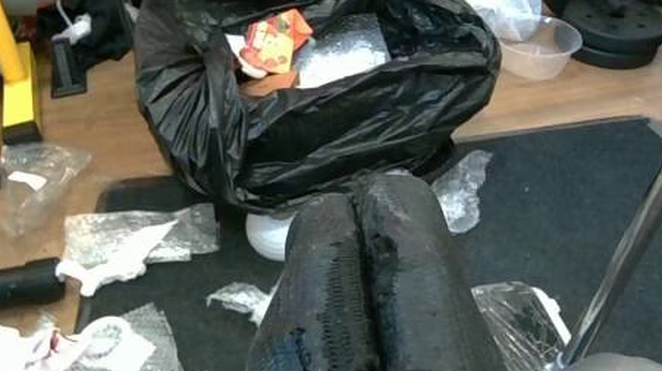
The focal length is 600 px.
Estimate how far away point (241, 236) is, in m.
0.832
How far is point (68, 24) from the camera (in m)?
1.205
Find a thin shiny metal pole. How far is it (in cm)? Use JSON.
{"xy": [606, 294], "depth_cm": 53.3}
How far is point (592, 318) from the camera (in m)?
0.549
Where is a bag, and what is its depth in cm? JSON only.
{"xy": [254, 154], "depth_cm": 76.4}
